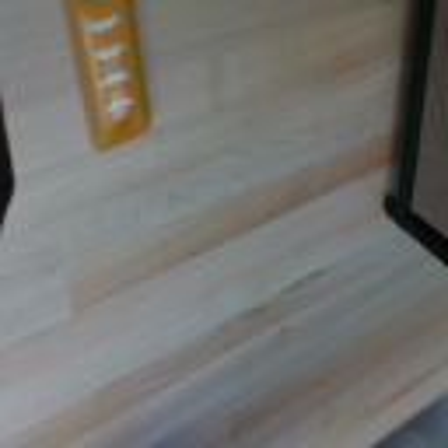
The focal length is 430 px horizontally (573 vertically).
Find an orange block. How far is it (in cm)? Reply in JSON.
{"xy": [110, 71], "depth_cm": 34.6}
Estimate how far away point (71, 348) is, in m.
0.427
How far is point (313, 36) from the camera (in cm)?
43.9
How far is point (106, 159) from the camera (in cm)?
38.5
